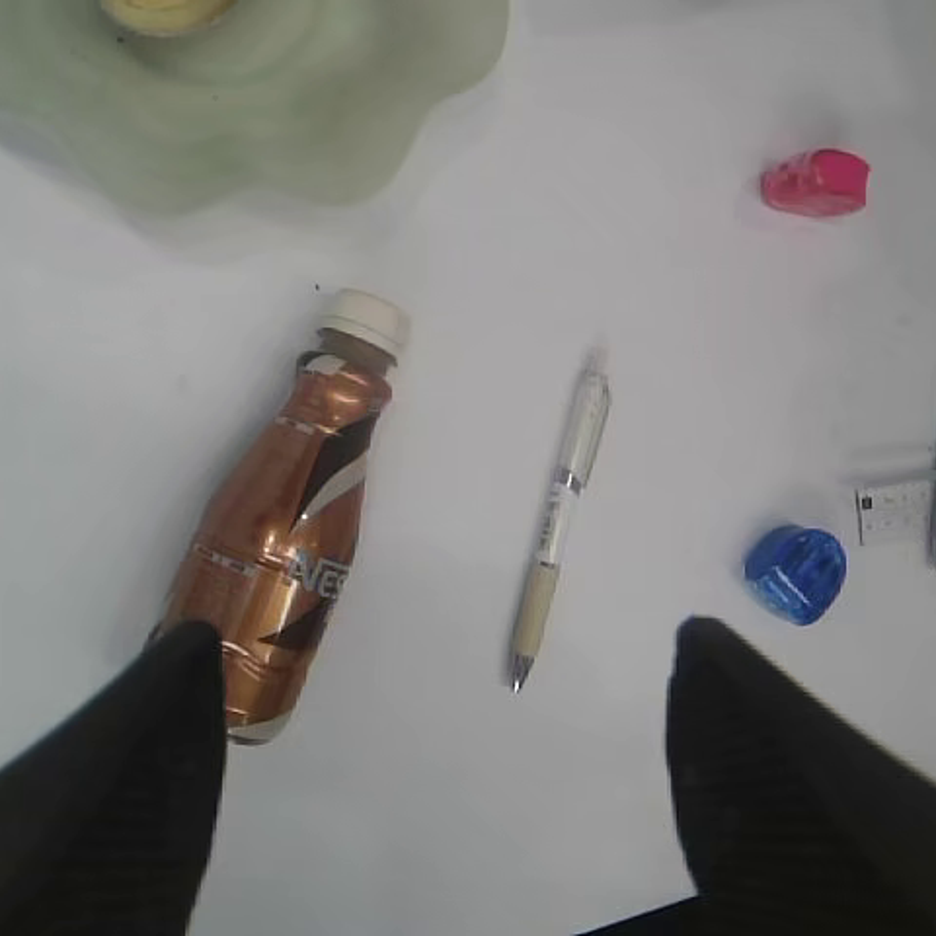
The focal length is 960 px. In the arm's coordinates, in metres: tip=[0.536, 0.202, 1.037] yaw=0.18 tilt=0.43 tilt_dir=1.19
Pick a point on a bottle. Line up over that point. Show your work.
Bottle: at (266, 566)
Where the gripper would land: (289, 525)
Gap right in the picture ≈ -0.009 m
Gap up in the picture ≈ -0.014 m
Picture right, in the arm's axes = (cos(yaw), sin(yaw)) = (cos(0.18), sin(0.18)) = (0.984, 0.179)
Picture up, in the arm's axes = (-sin(yaw), cos(yaw)) = (-0.179, 0.984)
Move = gap right · picture right + gap up · picture up = -0.009 · (0.984, 0.179) + (-0.014) · (-0.179, 0.984) = (-0.006, -0.015) m
Goal = tip + move = (0.536, 0.202) + (-0.006, -0.015) = (0.530, 0.187) m
Length of the move = √((-0.006)² + (-0.015)²) = 0.016 m
Lined up before moving (within 0.02 m)? 0.016 < 0.02, so yes
